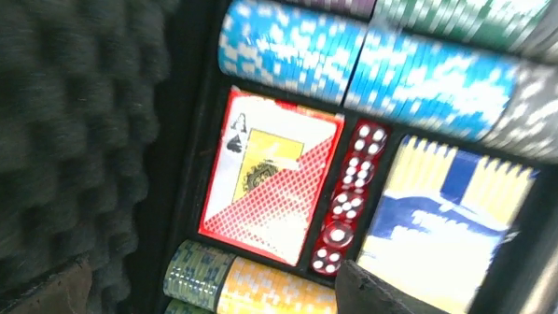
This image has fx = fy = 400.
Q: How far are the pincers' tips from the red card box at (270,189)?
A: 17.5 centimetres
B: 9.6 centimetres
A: B
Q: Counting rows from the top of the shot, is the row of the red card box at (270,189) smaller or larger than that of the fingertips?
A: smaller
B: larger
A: A
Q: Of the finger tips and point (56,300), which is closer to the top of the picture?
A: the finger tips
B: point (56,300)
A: A
